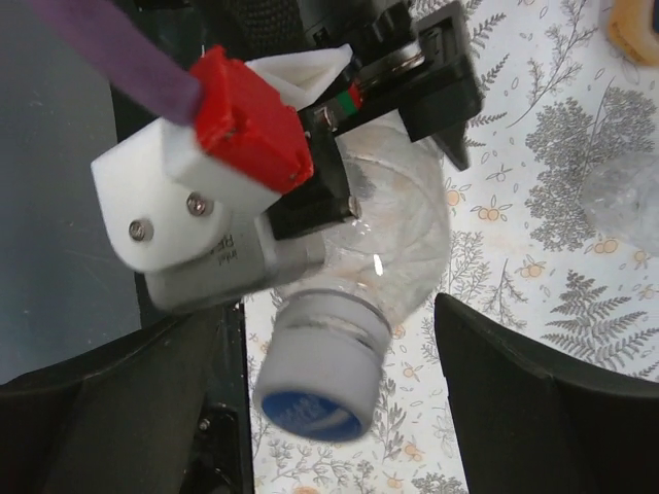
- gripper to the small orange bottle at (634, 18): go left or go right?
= right
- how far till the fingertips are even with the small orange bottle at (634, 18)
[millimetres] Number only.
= 198
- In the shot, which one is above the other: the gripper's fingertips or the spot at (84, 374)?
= the gripper's fingertips
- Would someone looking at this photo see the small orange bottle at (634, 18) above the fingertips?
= yes
